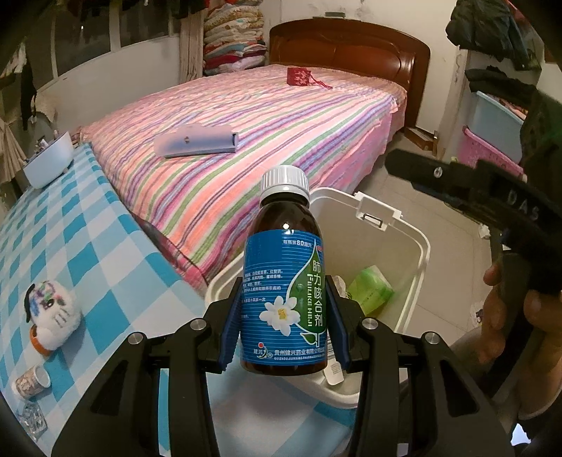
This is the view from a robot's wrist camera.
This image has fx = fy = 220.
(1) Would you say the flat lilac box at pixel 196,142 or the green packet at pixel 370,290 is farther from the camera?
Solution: flat lilac box
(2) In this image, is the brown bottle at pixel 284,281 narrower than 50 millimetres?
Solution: Yes
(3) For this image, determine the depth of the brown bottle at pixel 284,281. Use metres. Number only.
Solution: 0.090
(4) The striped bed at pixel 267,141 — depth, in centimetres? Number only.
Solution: 39.1
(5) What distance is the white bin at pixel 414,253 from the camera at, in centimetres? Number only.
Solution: 23.0
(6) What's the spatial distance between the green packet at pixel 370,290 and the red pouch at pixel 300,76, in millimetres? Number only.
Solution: 994
